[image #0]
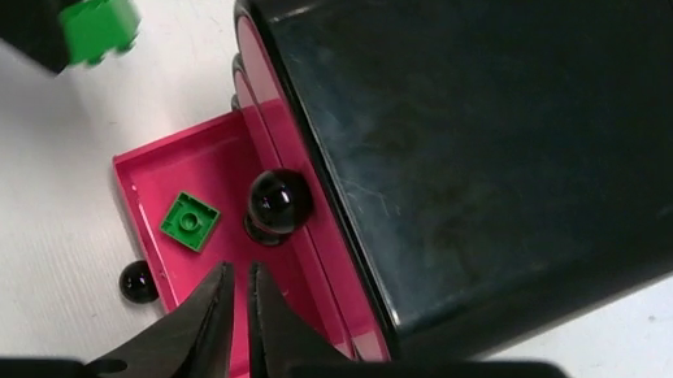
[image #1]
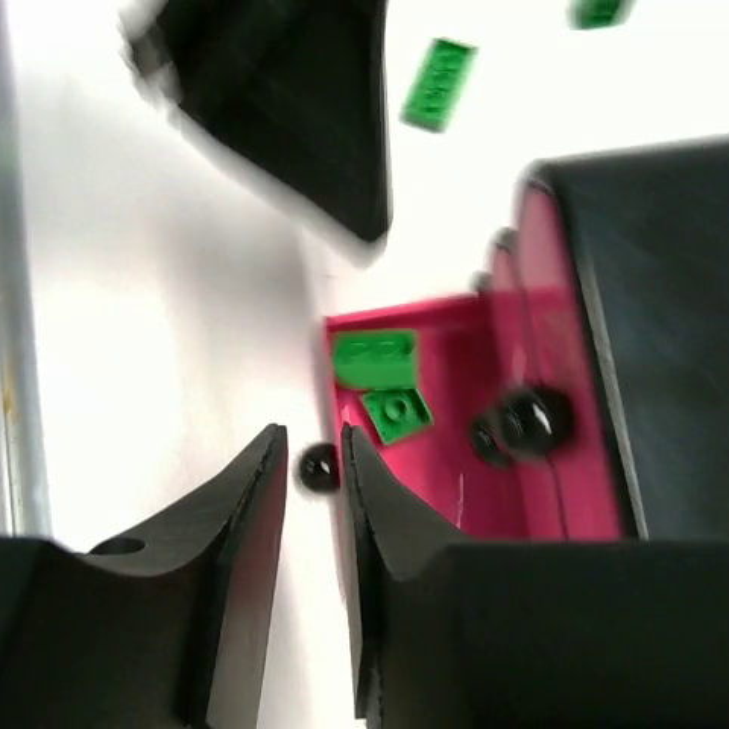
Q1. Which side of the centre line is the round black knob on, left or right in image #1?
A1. right

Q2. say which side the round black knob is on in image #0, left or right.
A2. left

